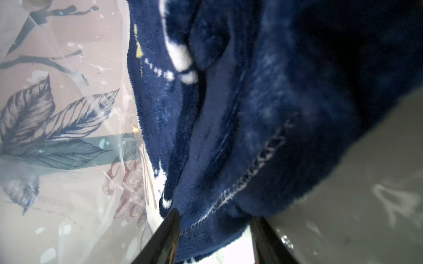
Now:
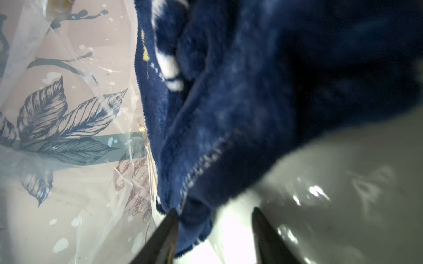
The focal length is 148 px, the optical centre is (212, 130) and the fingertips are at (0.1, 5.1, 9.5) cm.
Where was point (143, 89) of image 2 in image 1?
[136, 88]
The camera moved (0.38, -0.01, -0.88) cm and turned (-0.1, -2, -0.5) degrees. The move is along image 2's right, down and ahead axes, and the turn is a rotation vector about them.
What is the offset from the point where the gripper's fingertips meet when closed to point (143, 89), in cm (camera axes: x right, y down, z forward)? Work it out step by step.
Same point in image 1: (136, 88)
Lens distortion: small
Corrected for the turn = (136, 88) rotated by (0.1, 2, 0.5) degrees = (143, 88)
Disparity in y = 88 - 89 = -1 px, too small to triangulate
Estimated depth ≈ 27.7 cm
Right of the camera ≈ -12.9 cm
Down from the camera ≈ -7.2 cm
From the fingertips = (right, down, depth) - fingertips = (-12.9, -7.2, 27.7) - (0.1, 5.1, 9.5) = (-13.0, -12.3, 18.2) cm
Would the fingertips close on that exact spot? no
